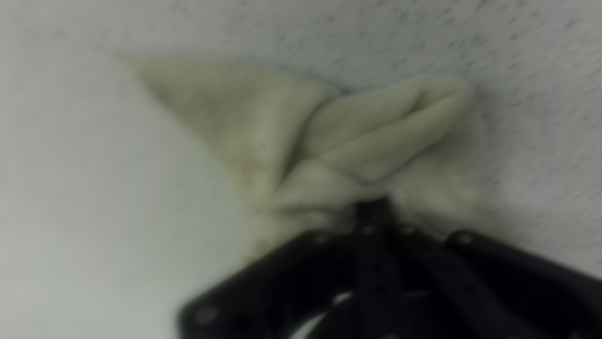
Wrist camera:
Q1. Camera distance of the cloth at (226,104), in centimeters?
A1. 14.2

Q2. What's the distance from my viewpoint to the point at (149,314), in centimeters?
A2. 21.7

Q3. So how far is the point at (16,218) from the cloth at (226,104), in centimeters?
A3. 13.1

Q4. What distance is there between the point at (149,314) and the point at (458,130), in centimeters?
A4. 20.8

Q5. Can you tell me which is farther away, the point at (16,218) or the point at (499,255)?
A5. point at (16,218)

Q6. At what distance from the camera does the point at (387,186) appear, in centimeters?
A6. 15.5

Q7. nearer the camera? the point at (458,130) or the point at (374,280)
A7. point at (374,280)

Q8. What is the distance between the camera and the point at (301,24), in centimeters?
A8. 13.1

